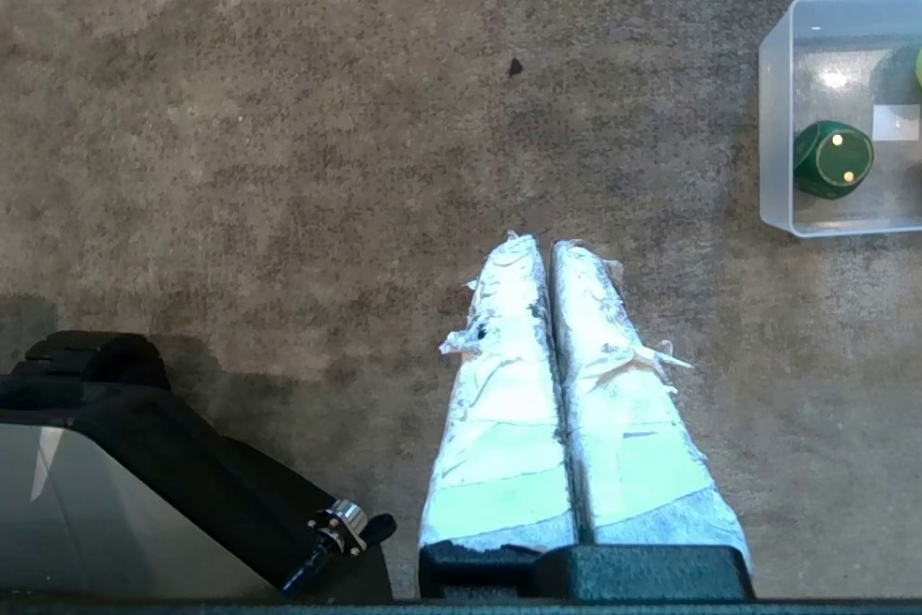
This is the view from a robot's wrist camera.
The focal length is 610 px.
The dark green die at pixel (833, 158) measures 6.1 cm across.
